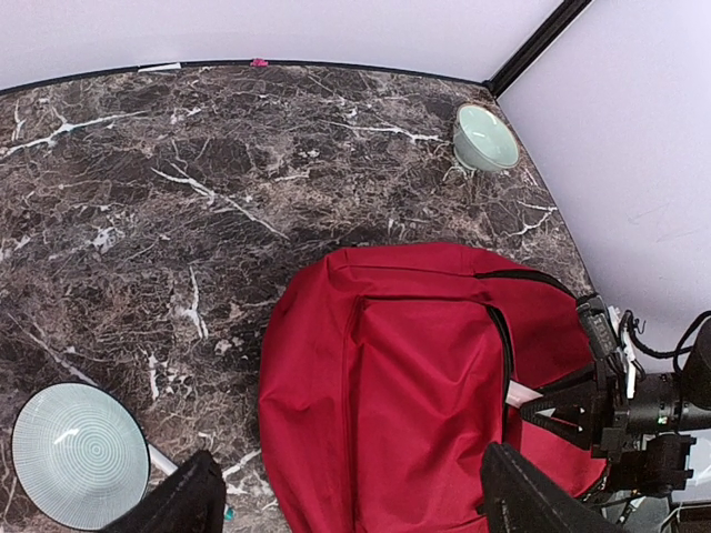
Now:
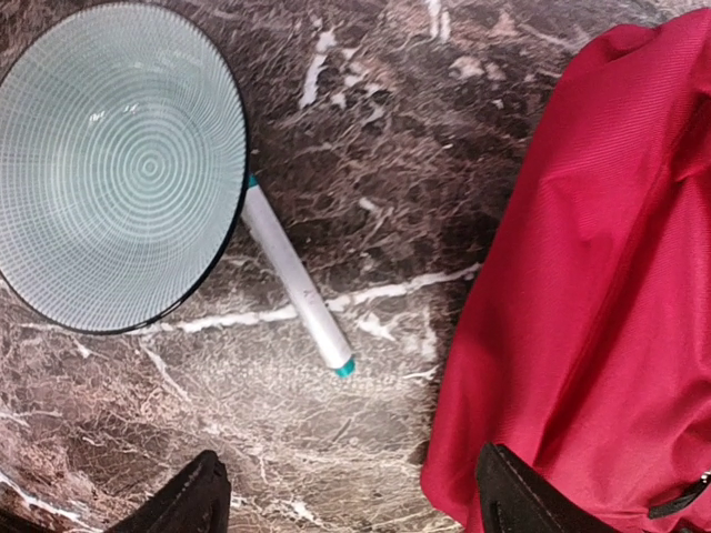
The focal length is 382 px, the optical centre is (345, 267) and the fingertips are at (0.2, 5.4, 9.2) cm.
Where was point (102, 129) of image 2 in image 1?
[66, 436]
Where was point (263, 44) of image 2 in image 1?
[124, 372]
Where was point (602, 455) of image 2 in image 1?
[390, 500]
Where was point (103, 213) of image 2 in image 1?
[81, 478]
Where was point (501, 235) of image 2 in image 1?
[259, 427]
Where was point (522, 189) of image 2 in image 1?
[259, 403]
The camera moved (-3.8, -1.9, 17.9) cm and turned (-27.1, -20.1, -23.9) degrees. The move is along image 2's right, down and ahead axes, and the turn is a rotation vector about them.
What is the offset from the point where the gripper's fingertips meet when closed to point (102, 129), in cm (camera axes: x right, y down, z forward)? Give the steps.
Match in image 1: (66, 436)
Lens distortion: too large to triangulate
Depth by eye ~ 13.0 cm
Right of the camera ~ -10.2 cm
Down from the camera ~ -5.8 cm
From the fingertips = (right, down, depth) - fingertips = (-10.2, -5.8, 13.0) - (0.2, 5.4, 9.2) = (-10.4, -11.2, 3.8) cm
Is that point where the fingertips would close? no
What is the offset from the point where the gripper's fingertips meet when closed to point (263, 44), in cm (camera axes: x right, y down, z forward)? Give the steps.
Match in image 1: (124, 372)
Lens distortion: too large to triangulate
Depth by eye ~ 14.8 cm
Right of the camera ~ -3.7 cm
Down from the camera ~ -10.0 cm
From the fingertips = (right, down, depth) - fingertips = (-3.7, -10.0, 14.8) - (0.2, 5.4, 9.2) = (-3.9, -15.4, 5.6) cm
Is that point where the fingertips would close? no
